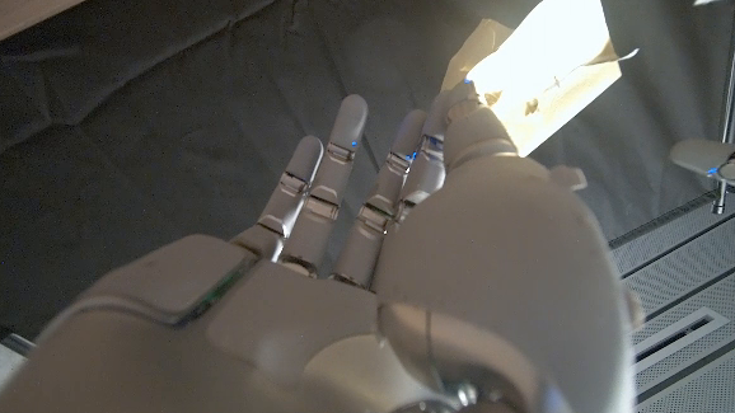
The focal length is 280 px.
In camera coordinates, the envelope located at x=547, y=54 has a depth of 119 millimeters.
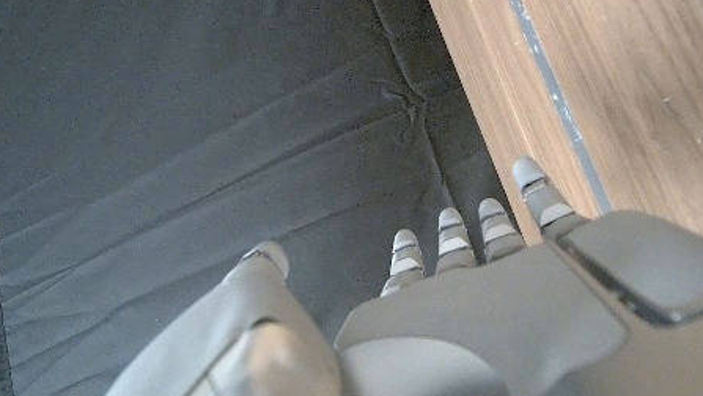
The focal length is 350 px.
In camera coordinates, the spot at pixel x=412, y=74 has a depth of 554 millimeters.
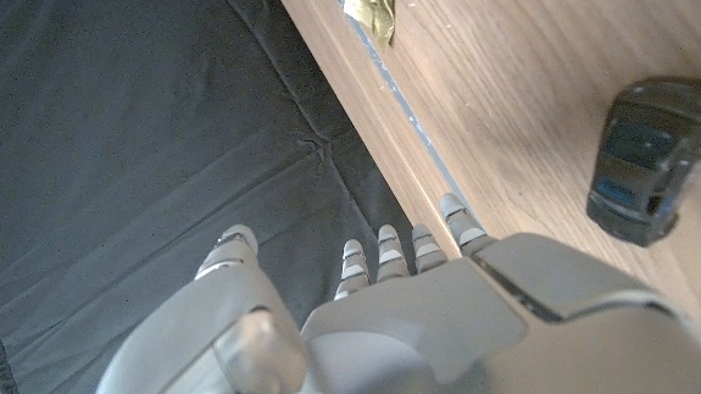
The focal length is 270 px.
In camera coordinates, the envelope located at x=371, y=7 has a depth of 269 millimeters.
